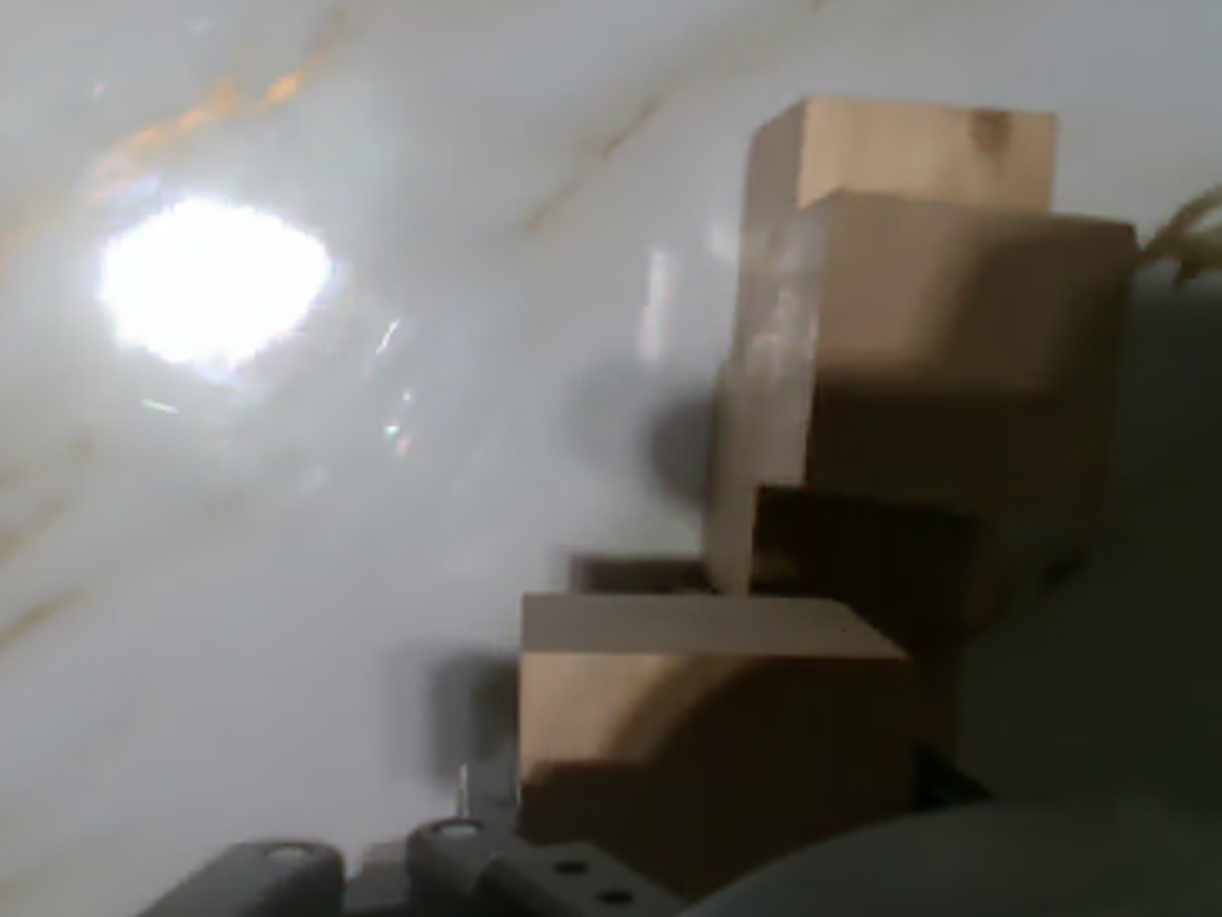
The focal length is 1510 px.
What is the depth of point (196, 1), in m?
0.336
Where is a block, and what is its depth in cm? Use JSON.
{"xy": [720, 710], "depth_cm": 17.2}
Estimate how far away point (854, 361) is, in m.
0.242
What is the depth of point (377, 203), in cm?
33.9
